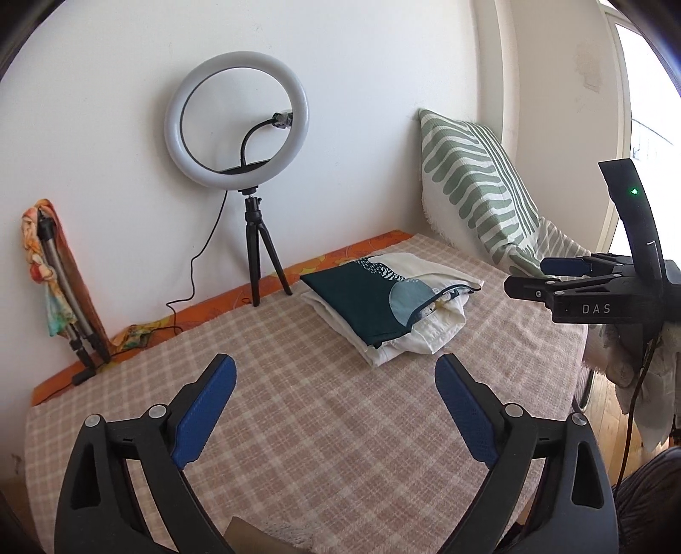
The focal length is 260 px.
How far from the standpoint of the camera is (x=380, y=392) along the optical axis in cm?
33.2

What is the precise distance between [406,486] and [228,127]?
2.013ft

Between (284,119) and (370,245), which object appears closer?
(284,119)

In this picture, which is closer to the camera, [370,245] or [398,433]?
[398,433]

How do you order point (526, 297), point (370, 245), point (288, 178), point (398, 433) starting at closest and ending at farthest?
point (526, 297) → point (398, 433) → point (288, 178) → point (370, 245)

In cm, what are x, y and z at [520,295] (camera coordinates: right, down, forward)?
(14.7, 1.0, 17.1)

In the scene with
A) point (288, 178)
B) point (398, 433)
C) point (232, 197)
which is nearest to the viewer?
point (398, 433)

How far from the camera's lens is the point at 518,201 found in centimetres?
82.4

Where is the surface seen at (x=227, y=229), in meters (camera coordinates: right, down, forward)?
(-0.222, -0.108, 0.497)

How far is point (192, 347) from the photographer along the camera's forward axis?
0.404m

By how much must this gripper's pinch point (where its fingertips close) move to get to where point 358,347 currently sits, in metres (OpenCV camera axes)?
(0.035, 0.065, 0.260)

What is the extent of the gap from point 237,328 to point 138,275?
0.231m

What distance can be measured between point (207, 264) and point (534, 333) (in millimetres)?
677

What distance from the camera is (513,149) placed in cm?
103.6

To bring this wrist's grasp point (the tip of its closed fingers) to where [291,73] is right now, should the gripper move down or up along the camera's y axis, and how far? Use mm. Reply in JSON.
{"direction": "up", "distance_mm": 369}

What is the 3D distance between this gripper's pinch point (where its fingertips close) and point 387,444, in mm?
217

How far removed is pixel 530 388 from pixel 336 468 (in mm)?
310

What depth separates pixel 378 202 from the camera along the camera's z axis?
0.742m

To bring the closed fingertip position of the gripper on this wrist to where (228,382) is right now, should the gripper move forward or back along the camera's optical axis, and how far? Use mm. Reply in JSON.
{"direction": "back", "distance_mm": 29}

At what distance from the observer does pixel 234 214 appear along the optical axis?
49.2 centimetres

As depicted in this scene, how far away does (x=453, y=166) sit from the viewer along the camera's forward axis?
2.197ft

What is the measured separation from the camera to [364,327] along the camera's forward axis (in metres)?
0.365

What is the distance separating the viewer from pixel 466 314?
0.460 metres

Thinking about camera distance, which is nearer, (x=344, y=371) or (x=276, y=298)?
(x=344, y=371)

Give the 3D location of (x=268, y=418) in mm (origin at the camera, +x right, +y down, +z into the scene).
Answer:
(-87, 176, 300)

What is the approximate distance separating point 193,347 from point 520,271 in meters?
0.800

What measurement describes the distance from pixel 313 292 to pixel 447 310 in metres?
0.243
